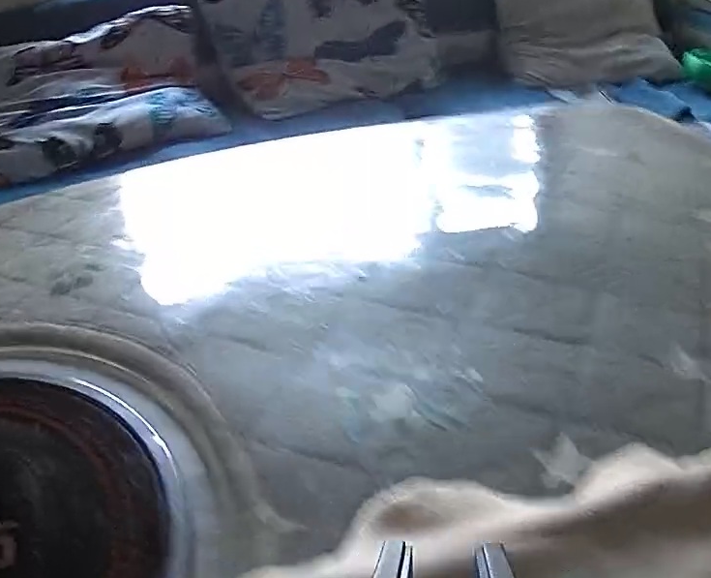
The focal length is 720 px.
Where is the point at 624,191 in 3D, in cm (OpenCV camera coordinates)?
(17.5, -6.8, 44.8)

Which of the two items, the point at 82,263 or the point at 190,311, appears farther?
the point at 82,263

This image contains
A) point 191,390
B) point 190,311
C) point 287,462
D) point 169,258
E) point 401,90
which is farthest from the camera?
point 401,90

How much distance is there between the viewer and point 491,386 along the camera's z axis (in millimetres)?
275

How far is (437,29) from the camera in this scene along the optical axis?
204.5 centimetres

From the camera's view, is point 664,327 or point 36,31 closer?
point 664,327

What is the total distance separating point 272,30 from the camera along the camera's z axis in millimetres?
1804

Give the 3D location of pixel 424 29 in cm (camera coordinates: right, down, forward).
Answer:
(17.7, -73.6, 193.2)

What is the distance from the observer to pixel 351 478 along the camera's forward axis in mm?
236

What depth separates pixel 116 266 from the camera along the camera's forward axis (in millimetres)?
383

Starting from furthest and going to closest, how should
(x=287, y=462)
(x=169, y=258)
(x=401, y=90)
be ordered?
(x=401, y=90) → (x=169, y=258) → (x=287, y=462)

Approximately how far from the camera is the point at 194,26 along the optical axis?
1.801 m

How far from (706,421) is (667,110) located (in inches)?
66.50

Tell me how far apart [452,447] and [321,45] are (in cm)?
174.6

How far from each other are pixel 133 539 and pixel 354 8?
72.15 inches

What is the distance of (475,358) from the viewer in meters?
0.291

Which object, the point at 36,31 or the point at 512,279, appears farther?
the point at 36,31

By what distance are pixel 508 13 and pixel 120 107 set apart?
3.852ft

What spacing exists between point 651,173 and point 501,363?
267 millimetres

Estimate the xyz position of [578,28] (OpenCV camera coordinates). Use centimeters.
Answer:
(66.5, -82.7, 205.5)

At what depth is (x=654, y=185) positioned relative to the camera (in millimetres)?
460

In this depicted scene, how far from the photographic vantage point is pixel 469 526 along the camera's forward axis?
18.6cm

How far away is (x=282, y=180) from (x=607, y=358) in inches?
10.27
